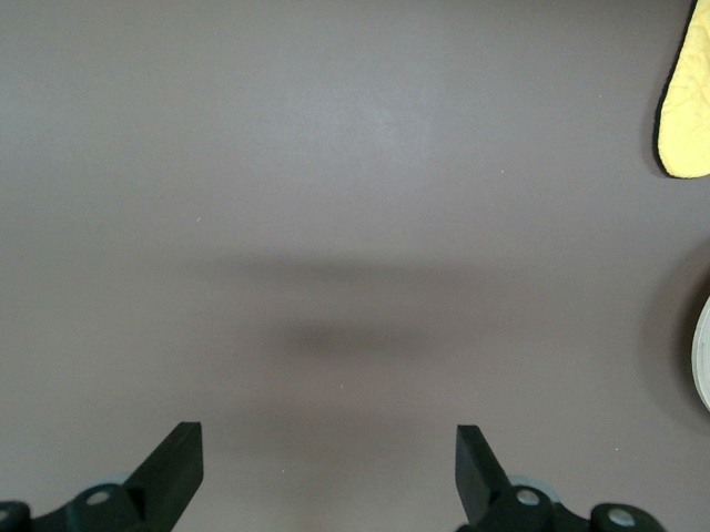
Is the spot at (x=330, y=491) more remote from the camera than the spot at (x=140, y=144)? Return a boolean.
True
Range to the spot at (x=509, y=295)? No need to be exact. Use a full sentence.
Relative to the camera, the spot at (x=509, y=295) sits at a depth of 539 mm.
Please report the distance between the lens and the spot at (x=294, y=514). No need to be exact. Use a full sentence.
The distance from the camera to the spot at (x=294, y=514) comes out to 605 mm.
Is the spot at (x=477, y=84) more in the foreground than the spot at (x=389, y=419)? Return a boolean.
True
